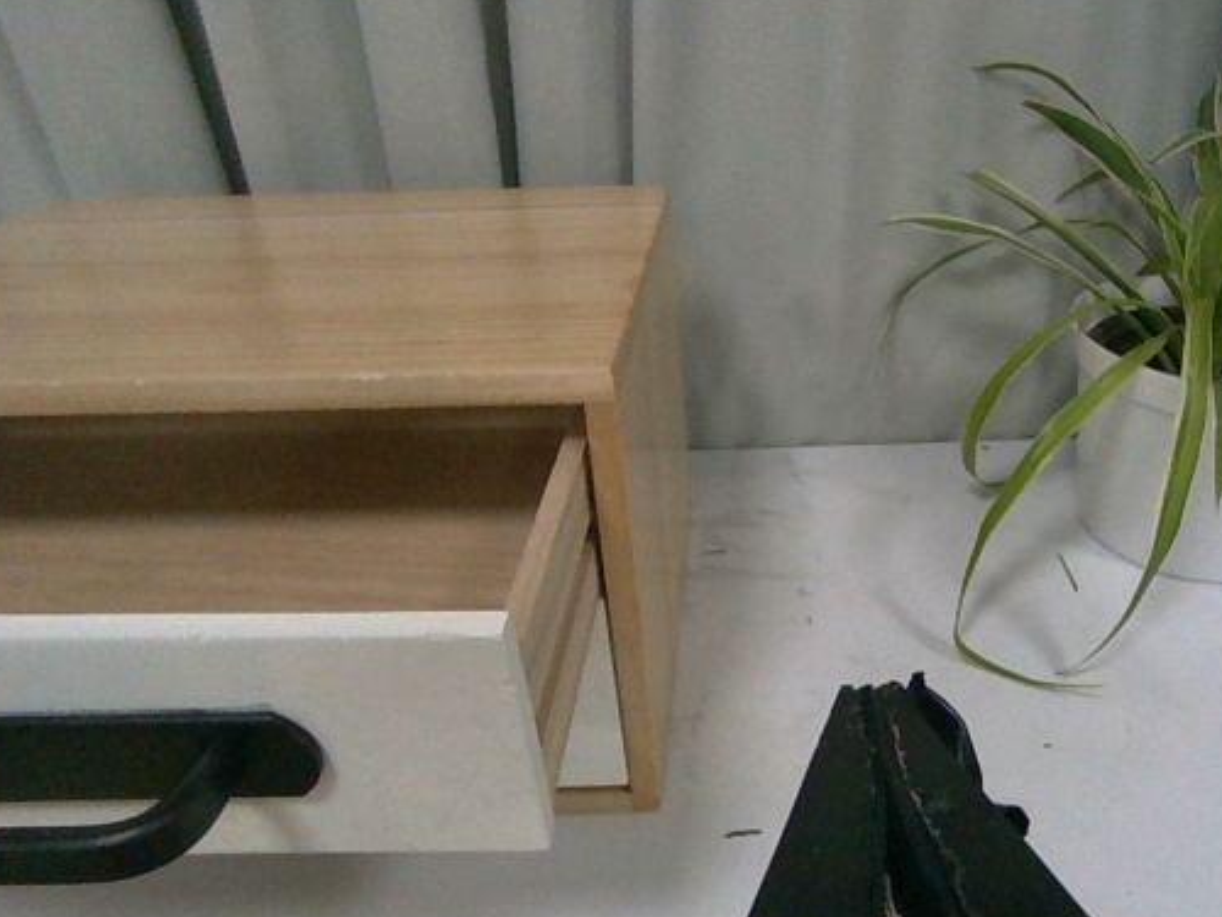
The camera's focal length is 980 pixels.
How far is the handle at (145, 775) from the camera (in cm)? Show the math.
Actual size ≈ 3.8 cm
Edge pixels: (144, 713), (149, 872)
Apparent size = √((149 - 144)² + (872 - 713)²) = 159 px
Distance from the camera = focal length · actual size / apparent size = 980 · 3.8 / 159 = 23.4 cm
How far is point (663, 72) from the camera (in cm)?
56.0
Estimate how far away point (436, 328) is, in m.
0.357
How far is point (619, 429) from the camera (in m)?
0.327
